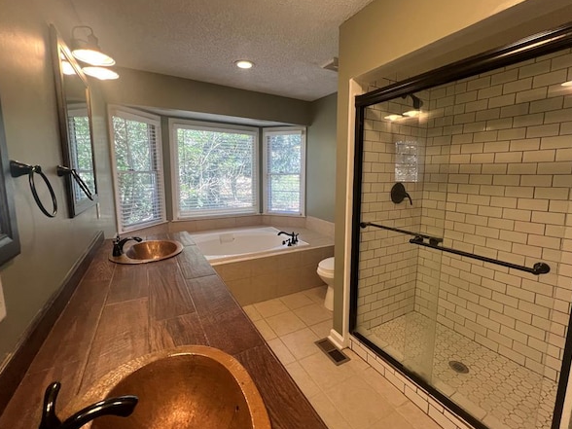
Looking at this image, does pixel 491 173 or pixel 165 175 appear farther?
pixel 165 175

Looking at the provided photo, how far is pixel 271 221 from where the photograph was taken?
13.7 ft

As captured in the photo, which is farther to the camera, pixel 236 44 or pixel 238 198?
pixel 238 198

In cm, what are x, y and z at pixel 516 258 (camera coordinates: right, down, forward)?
(168, 32, 186)

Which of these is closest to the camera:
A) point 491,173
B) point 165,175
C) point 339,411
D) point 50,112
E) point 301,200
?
point 50,112

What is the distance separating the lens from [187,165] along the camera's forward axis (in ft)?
11.5

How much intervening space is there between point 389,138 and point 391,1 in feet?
2.87

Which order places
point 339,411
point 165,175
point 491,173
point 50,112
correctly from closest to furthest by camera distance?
point 50,112 → point 339,411 → point 491,173 → point 165,175

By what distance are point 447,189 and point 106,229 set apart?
305 centimetres

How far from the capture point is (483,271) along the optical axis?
81.2 inches

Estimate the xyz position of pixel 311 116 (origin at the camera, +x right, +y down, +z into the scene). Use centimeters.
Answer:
(38, -145, 371)

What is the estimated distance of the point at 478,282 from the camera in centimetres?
211

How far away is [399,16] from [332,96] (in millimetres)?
1970

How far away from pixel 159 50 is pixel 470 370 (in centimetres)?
352

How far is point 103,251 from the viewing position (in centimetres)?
179

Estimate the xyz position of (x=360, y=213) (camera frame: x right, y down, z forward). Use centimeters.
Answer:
(58, -1, 198)

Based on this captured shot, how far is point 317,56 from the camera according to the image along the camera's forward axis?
2313 mm

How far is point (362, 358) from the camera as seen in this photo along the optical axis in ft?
6.62

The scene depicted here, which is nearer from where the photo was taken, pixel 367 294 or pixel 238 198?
pixel 367 294

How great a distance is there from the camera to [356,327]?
2.13 m

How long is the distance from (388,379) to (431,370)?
0.29 metres

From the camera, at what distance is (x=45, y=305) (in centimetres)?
92

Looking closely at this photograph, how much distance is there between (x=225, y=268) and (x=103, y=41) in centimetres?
222
